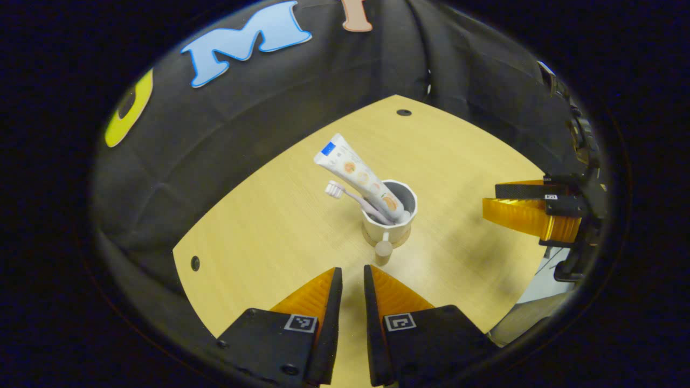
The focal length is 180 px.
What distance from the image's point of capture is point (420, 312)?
0.203 ft

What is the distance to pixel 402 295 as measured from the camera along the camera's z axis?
0.089 metres

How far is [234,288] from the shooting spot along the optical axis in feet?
0.753

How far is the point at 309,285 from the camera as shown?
10.7 cm

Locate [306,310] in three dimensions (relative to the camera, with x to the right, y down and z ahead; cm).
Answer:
(-2.2, 7.3, 7.6)

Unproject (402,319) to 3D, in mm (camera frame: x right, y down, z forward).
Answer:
(28, 67, 59)

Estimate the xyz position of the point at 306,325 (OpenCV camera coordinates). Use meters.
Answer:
(-0.018, 0.068, 0.058)

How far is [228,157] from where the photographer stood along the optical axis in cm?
31.3

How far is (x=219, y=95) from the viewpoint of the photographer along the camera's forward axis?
0.651ft

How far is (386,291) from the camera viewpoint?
3.80 inches

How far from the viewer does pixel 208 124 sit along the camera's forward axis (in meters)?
0.228

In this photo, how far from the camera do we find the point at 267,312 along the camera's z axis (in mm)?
63
